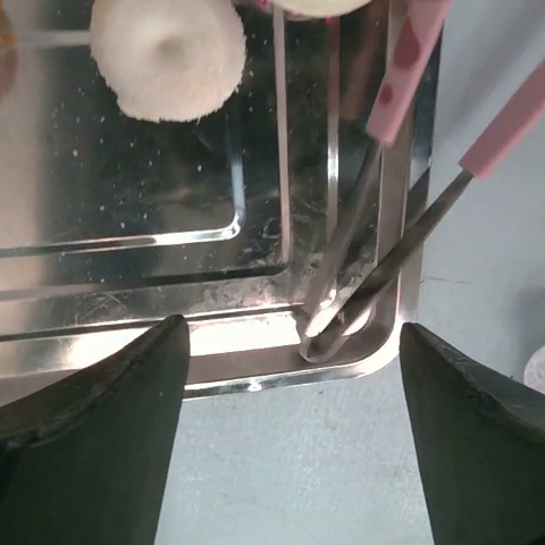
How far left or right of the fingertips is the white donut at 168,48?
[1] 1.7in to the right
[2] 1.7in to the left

2

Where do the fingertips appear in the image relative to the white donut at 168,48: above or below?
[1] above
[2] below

2

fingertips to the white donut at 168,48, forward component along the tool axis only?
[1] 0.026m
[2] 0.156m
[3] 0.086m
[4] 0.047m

3

